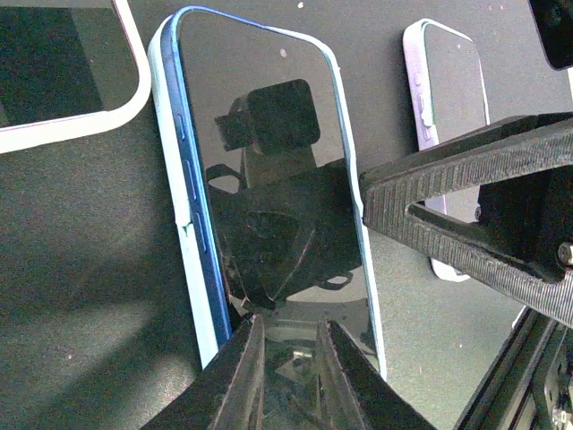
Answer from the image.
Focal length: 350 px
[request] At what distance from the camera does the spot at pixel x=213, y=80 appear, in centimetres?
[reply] Its depth is about 10.1 cm.
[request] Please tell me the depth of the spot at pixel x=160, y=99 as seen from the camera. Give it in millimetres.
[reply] 99 mm, roughly.
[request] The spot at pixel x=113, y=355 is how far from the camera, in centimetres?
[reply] Its depth is about 9.3 cm.
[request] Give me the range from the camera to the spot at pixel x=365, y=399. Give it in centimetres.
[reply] I'd estimate 5.6 cm.
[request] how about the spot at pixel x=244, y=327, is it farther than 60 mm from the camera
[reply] yep
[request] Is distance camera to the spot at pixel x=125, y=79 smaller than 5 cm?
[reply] nope
